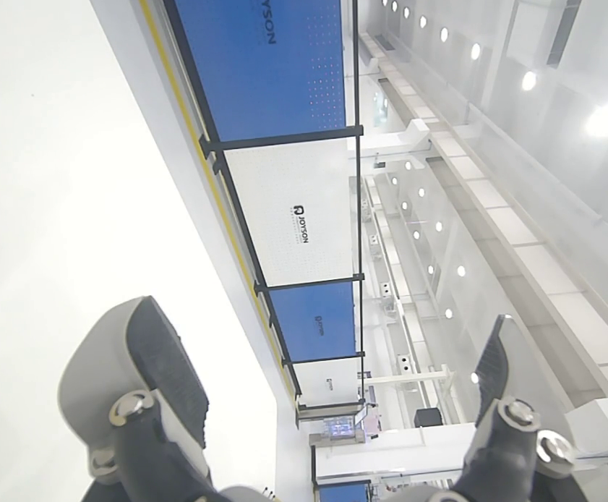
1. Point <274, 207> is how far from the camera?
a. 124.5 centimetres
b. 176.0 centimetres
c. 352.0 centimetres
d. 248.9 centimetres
d
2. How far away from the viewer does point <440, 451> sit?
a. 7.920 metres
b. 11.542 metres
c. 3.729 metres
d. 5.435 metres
c
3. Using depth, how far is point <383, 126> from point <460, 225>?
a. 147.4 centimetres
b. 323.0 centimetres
b
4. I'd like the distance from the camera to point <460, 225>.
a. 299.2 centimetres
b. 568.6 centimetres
b
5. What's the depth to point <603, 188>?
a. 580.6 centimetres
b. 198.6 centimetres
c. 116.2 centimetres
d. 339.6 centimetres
d
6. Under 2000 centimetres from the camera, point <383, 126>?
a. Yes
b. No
a
